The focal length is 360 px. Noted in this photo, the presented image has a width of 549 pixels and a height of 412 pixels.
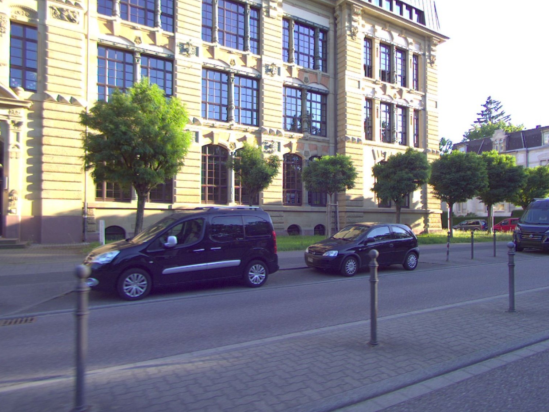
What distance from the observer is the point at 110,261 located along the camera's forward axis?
691cm

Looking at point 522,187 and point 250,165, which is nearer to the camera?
point 250,165

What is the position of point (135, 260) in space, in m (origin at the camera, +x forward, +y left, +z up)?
(7.47, 2.89, -1.09)

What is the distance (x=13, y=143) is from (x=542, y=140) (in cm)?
5524

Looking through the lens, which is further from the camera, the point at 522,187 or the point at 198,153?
the point at 522,187

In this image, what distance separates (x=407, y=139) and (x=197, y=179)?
17959mm

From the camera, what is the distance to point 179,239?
758 centimetres

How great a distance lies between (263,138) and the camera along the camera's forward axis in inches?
931

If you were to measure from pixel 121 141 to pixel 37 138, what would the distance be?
725 cm

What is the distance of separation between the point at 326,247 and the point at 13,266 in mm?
8614

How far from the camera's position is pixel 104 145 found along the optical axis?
1248cm

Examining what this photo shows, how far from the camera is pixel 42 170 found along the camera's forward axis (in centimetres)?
1684

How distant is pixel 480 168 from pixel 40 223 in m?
25.3

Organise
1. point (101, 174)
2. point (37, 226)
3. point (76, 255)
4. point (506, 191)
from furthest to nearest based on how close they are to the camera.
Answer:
point (506, 191), point (37, 226), point (101, 174), point (76, 255)

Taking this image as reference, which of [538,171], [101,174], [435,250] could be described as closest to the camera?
[101,174]

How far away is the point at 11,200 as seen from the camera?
634 inches

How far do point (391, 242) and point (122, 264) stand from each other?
7371 mm

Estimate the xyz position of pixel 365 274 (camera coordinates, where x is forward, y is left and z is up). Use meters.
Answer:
(9.86, -2.51, -1.80)

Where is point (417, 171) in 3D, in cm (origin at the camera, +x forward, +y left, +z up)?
(2091, -831, 190)

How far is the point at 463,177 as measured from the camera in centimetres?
2324

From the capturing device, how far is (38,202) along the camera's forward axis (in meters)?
16.9

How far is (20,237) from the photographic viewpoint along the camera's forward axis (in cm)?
1632

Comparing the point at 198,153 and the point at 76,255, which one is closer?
the point at 76,255
